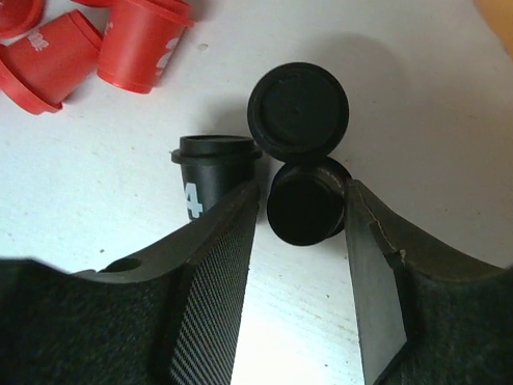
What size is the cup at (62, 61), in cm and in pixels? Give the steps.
Physical size ≈ 4.2 cm
Edge pixels: (1, 89), (99, 45)
Apparent size = √((99 − 1)² + (89 − 45)²) = 107 px
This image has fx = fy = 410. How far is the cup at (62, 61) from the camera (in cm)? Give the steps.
Distance from the camera = focal length × physical size ÷ apparent size = 410 × 4.2 ÷ 107 = 16.1 cm
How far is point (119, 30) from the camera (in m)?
0.16
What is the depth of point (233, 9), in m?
0.19
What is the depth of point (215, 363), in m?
0.09
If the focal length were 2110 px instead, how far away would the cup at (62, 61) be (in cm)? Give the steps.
Distance from the camera = focal length × physical size ÷ apparent size = 2110 × 4.2 ÷ 107 = 82.8 cm
